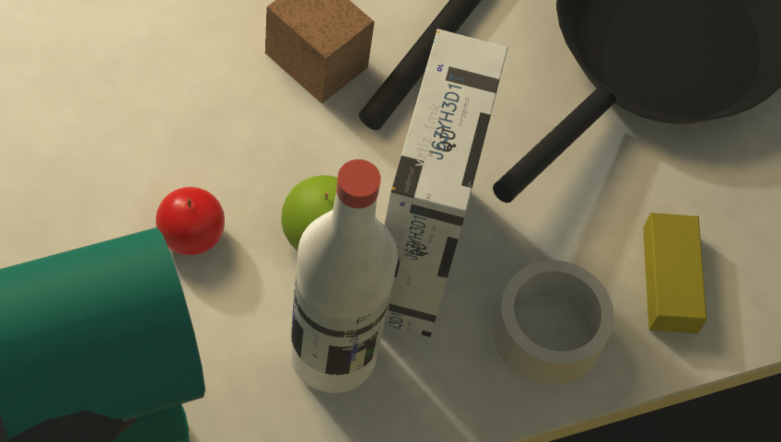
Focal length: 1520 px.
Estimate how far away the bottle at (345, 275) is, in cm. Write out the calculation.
Actual size ≈ 7.3 cm
Edges: (297, 266), (392, 285)
Size in pixels = √((392 - 297)² + (285 - 266)²) = 97 px
Distance from the camera = focal length × actual size / size in pixels = 1520 × 7.3 / 97 = 114.4 cm
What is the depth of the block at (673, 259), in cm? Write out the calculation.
Actual size ≈ 10.8 cm
Edges: (671, 214), (678, 331)
Size in pixels = √((678 - 671)² + (331 - 214)²) = 117 px
Distance from the camera = focal length × actual size / size in pixels = 1520 × 10.8 / 117 = 140.3 cm
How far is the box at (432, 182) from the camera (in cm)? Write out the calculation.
Actual size ≈ 5.7 cm
Edges: (396, 173), (469, 192)
Size in pixels = √((469 - 396)² + (192 - 173)²) = 75 px
Distance from the camera = focal length × actual size / size in pixels = 1520 × 5.7 / 75 = 115.5 cm
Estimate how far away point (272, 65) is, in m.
1.449
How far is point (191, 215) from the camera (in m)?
1.302
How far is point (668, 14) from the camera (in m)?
1.518
